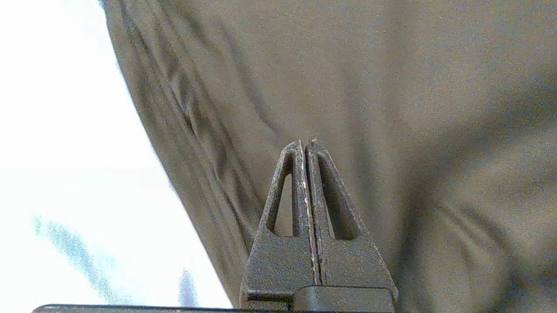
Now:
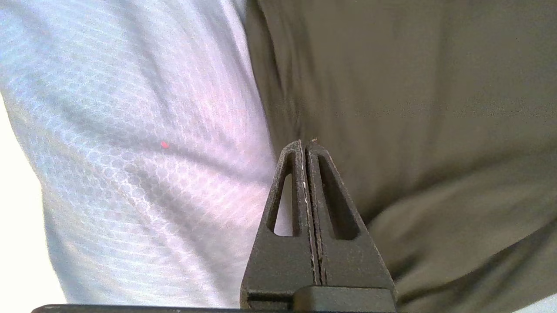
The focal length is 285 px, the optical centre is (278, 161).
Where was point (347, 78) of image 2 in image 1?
[242, 35]
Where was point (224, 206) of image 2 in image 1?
[133, 229]
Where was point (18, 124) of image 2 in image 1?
out of view
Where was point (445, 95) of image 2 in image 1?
[395, 11]
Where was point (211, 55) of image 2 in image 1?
[80, 59]
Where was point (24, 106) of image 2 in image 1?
out of view
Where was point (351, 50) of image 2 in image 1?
out of view
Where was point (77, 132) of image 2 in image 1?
out of view
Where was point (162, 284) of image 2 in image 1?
out of view
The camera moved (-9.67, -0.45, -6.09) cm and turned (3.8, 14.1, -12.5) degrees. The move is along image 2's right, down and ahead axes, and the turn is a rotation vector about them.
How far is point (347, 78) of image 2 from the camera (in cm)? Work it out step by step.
Same point in image 1: (242, 35)
Lens distortion: small
Without the rotation = (242, 35) rotated by (-3.8, -14.1, 12.5) degrees = (197, 39)
Disparity in x = 197 - 347 = -150 px
Pixels from centre = 197 - 278 = -81 px
Depth = (focal length · move right - pixels from centre · move ahead) / disparity = (285 · (-9.67) - (-81) · (-6.09)) / (-150) = (-2755.95 - 493.29) / (-150) = -3249.24 / (-150) = 21.7 cm
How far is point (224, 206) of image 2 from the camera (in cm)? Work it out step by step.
Same point in image 1: (133, 229)
Lens distortion: small
Without the rotation = (133, 229) rotated by (-3.8, -14.1, 12.5) degrees = (9, 215)
Disparity in x = 9 - 224 = -215 px
Pixels from centre = 9 - 278 = -269 px
Depth = (focal length · move right - pixels from centre · move ahead) / disparity = (285 · (-9.67) - (-269) · (-6.09)) / (-215) = (-2755.95 - 1638.21) / (-215) = -4394.16 / (-215) = 20.4 cm
